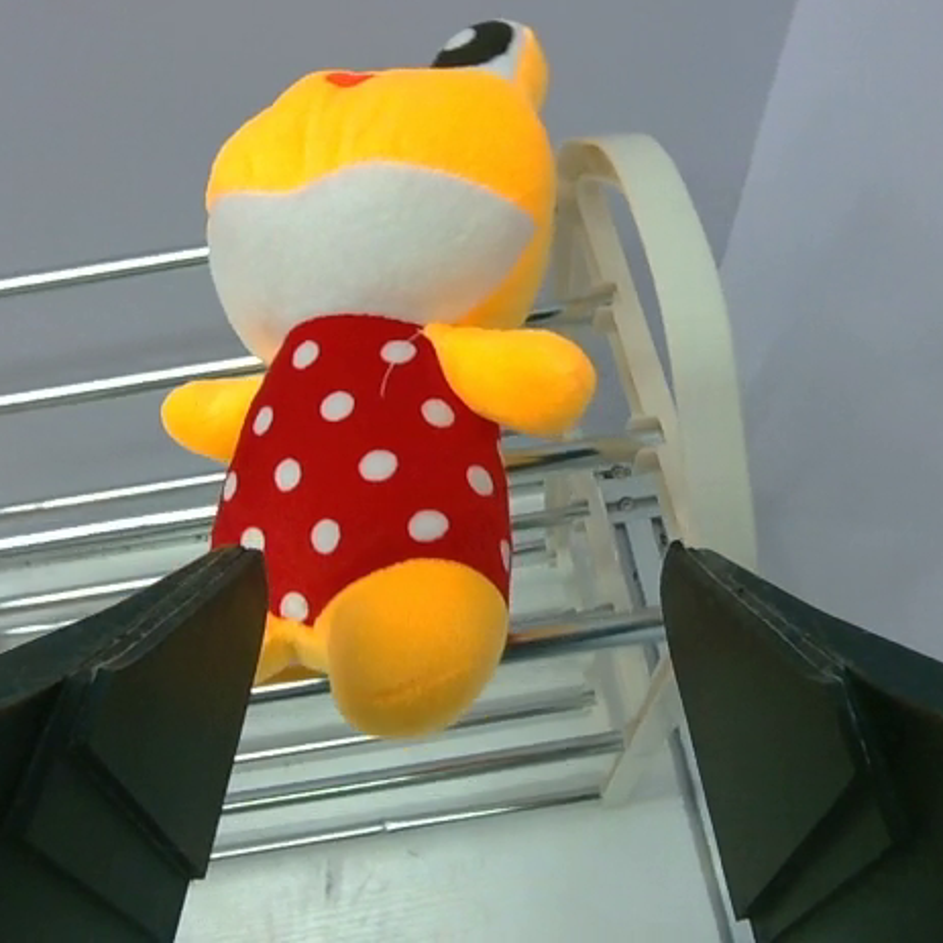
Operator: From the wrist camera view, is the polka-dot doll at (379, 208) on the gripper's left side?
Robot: yep
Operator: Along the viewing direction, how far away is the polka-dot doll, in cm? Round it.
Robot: 19cm
